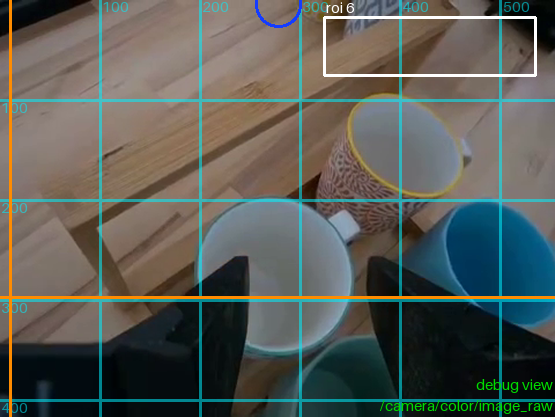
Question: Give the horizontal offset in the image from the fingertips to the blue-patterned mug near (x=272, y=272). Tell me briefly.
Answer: I'd say 1.5 cm to the left.

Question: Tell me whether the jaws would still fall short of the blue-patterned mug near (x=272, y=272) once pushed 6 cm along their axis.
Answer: Yes

